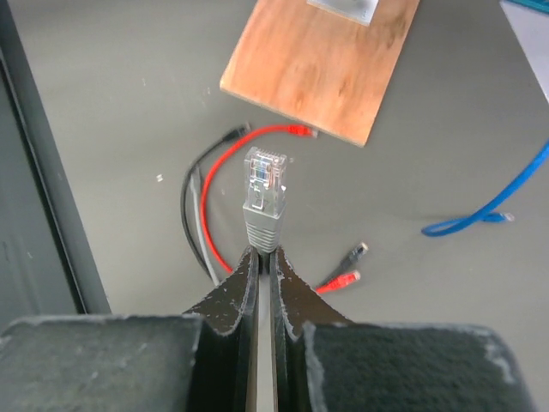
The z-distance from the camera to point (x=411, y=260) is 46.9 cm.
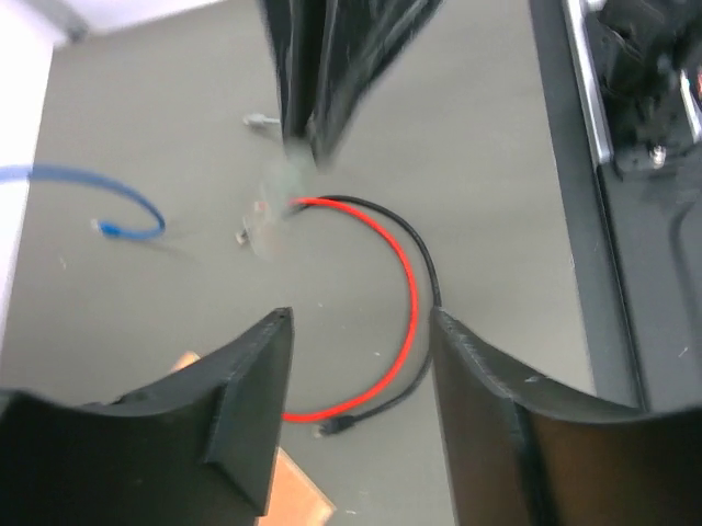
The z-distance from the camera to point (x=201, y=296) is 49.7 cm.
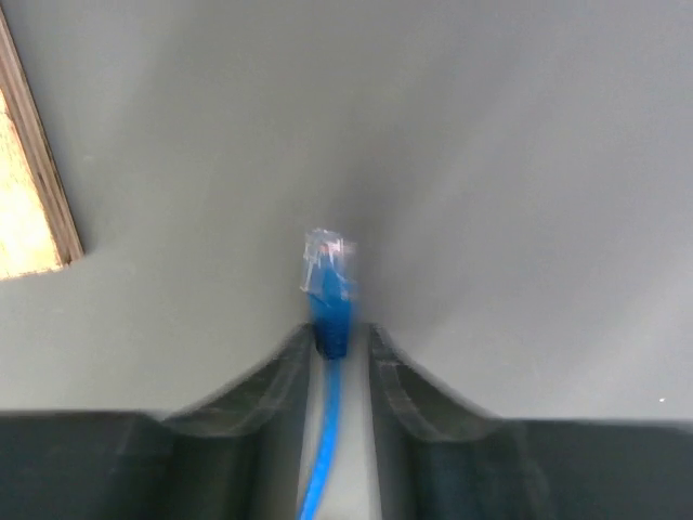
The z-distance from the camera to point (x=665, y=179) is 15.1 cm.
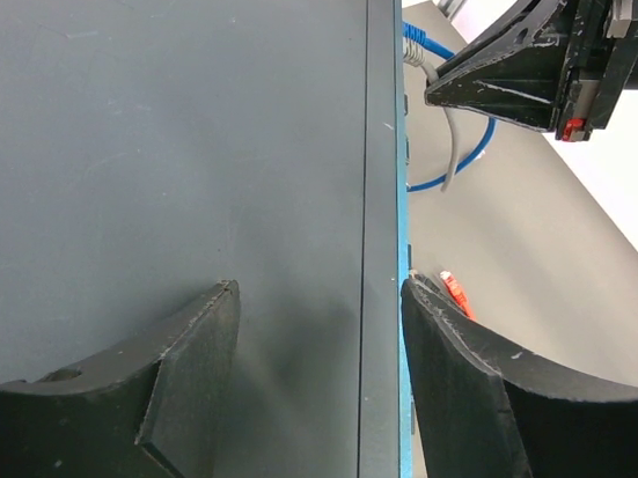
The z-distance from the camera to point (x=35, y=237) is 12.8 cm.
